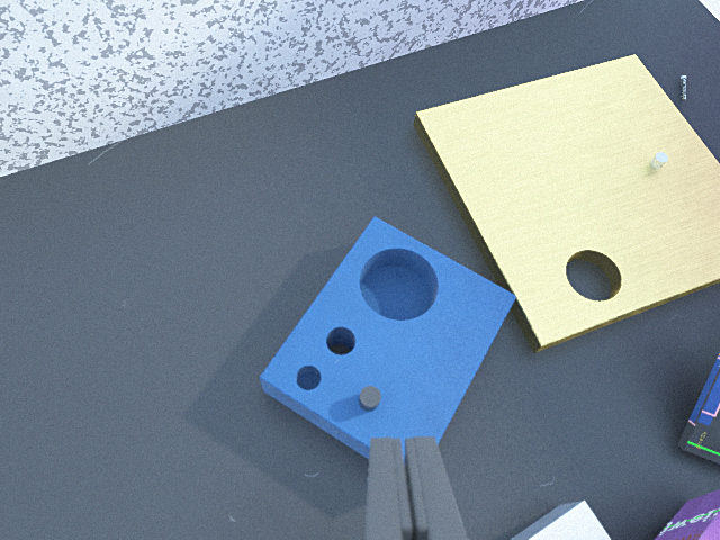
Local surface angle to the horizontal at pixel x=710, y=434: 32 degrees
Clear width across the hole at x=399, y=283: 0.040 meters
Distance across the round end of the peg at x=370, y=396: 0.010 meters
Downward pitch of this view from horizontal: 64 degrees
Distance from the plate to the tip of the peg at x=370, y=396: 0.010 meters
